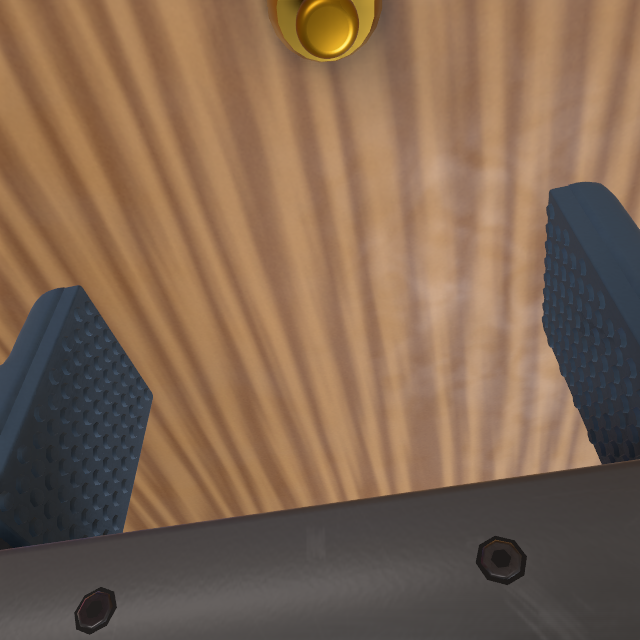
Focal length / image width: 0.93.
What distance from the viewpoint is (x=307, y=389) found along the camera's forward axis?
39.3 cm

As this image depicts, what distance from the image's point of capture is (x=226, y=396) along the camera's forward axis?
39.5 cm

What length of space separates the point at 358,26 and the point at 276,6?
3.4cm

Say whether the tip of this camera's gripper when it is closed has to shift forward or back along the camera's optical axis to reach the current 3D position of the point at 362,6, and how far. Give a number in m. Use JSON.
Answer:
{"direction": "forward", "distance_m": 0.087}

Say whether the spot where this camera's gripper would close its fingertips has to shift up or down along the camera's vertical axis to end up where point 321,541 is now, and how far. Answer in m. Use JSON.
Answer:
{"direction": "down", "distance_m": 0.027}

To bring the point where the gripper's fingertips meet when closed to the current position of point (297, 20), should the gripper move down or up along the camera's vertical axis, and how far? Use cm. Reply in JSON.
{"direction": "up", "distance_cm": 9.9}

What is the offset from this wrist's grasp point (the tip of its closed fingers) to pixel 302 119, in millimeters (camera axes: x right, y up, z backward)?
(-8, 86, -134)

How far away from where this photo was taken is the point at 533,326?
35.9cm

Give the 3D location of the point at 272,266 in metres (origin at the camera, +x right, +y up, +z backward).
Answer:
(-0.026, 0.029, -0.322)

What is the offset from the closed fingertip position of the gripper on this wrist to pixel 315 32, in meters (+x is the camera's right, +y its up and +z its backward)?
(-0.002, 0.096, -0.073)

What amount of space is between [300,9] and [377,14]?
0.04 metres

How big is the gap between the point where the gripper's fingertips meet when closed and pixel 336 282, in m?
0.20

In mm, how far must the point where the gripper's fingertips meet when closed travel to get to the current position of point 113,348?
48

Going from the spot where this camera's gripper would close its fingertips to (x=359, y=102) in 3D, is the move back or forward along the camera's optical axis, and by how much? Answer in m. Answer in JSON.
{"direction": "forward", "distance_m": 0.130}

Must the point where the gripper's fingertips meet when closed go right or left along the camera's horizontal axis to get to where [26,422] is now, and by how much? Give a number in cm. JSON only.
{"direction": "left", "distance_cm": 5.0}

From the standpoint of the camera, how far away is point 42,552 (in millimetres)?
71

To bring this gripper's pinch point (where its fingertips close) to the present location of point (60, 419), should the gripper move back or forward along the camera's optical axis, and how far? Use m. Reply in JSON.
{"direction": "back", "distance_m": 0.022}

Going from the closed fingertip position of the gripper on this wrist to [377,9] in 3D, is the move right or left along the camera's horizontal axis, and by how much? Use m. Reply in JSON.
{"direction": "right", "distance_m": 0.021}

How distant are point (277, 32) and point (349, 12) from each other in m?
0.04

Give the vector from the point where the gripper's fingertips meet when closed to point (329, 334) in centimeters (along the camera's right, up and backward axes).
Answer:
(0.5, -1.2, -22.7)
